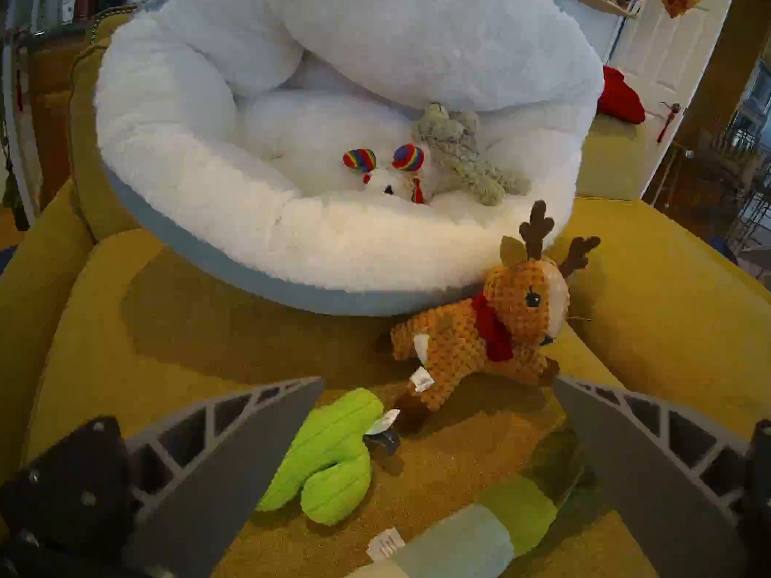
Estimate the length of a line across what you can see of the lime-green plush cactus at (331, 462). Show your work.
Actual size ≈ 8.7 cm
Edge pixels: (304, 512), (370, 392)
Apparent size = √((370 - 304)² + (512 - 392)²) = 137 px
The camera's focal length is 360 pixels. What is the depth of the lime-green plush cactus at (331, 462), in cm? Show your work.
Depth = focal length · actual size / apparent size = 360 · 8.7 / 137 = 22.9 cm
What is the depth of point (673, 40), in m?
2.011
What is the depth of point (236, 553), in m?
0.176
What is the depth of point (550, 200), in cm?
37.6
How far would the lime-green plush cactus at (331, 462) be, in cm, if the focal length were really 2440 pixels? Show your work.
Depth = focal length · actual size / apparent size = 2440 · 8.7 / 137 = 154.9 cm
